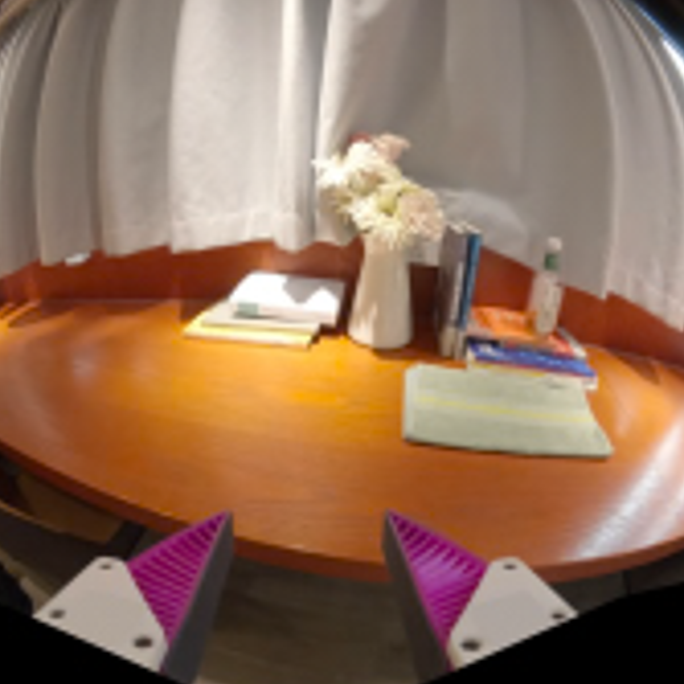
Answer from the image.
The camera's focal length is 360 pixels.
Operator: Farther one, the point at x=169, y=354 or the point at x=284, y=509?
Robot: point at x=169, y=354
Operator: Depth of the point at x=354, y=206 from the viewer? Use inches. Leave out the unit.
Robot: 21.5
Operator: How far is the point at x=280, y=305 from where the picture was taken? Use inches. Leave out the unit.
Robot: 27.8
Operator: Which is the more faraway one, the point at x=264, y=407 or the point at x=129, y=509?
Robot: point at x=264, y=407
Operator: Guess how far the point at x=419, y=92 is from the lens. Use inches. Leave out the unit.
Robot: 23.4
